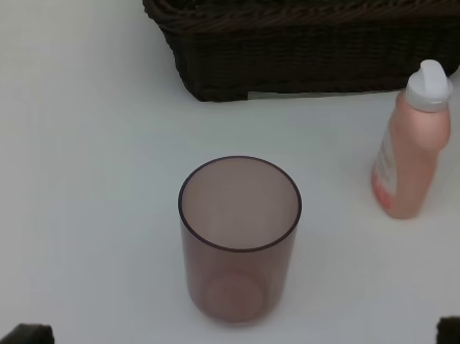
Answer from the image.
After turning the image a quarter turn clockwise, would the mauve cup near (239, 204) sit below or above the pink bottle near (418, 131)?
above

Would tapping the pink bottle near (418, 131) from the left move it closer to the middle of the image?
no

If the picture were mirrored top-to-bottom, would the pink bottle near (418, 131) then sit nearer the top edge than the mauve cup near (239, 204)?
no

